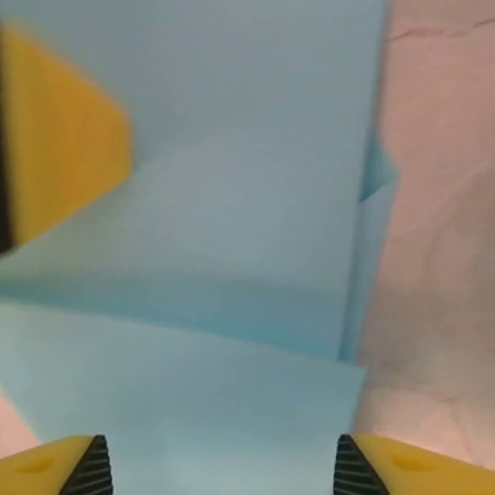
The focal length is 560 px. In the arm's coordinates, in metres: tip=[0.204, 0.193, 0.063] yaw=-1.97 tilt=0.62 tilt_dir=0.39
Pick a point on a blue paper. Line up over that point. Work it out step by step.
Blue paper: at (221, 427)
Going straight down, the gripper lands at: (320, 382)
Gap right in the image ≈ -0.026 m
Gap up in the image ≈ -0.014 m
Image right, in the arm's axes = (cos(yaw), sin(yaw)) = (cos(-1.97), sin(-1.97)) = (-0.389, -0.921)
Image up, in the arm's axes = (-sin(yaw), cos(yaw)) = (0.921, -0.389)
Move = gap right × image right + gap up × image up = -0.026 × (-0.389, -0.921) + (-0.014) × (0.921, -0.389) = (-0.003, 0.029) m
New position = tip + move = (0.204, 0.193) + (-0.003, 0.029) = (0.201, 0.222) m
Distance to move = √((-0.003)² + 0.029²) = 0.029 m
Lined up already (within 0.02 m)? 0.029 ≥ 0.02, so no
